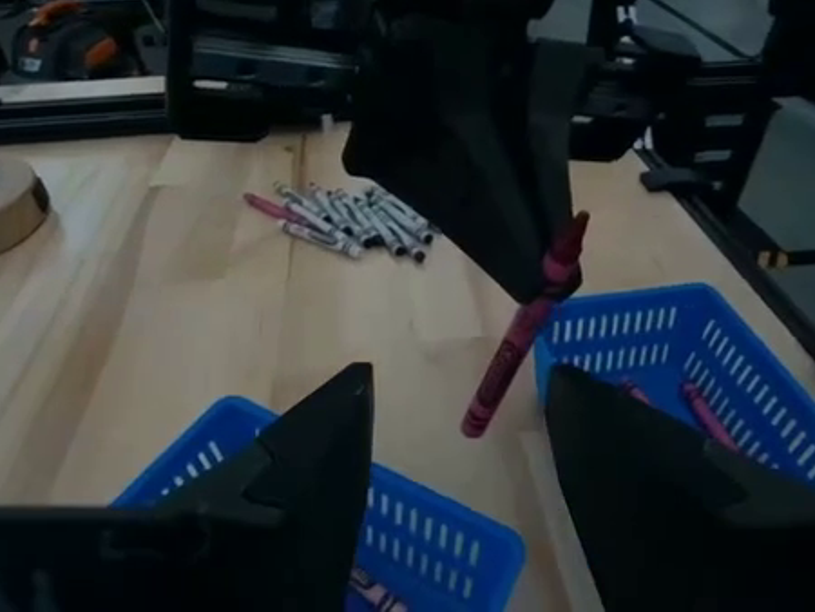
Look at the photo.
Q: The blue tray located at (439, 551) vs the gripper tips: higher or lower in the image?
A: lower
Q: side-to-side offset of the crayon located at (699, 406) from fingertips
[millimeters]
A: 147 millimetres to the right
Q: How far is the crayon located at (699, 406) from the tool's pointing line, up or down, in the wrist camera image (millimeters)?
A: 116 millimetres down
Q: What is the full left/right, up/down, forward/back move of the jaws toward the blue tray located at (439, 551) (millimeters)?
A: 1 millimetre to the left; 129 millimetres down; 95 millimetres forward
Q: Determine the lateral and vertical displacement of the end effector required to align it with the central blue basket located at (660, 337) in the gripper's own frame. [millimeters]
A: 132 millimetres to the right; 88 millimetres down
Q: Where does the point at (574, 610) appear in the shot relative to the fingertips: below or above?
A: below
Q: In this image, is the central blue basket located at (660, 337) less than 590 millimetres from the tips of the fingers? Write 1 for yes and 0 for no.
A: 1
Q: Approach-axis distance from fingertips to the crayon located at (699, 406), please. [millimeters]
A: 188 millimetres
